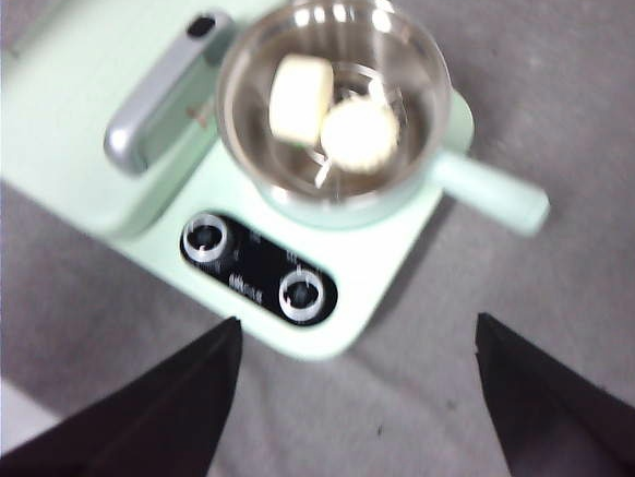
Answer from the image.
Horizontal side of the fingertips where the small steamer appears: right
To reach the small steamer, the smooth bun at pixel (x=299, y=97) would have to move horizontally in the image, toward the right.
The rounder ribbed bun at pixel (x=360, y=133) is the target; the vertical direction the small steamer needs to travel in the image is down.
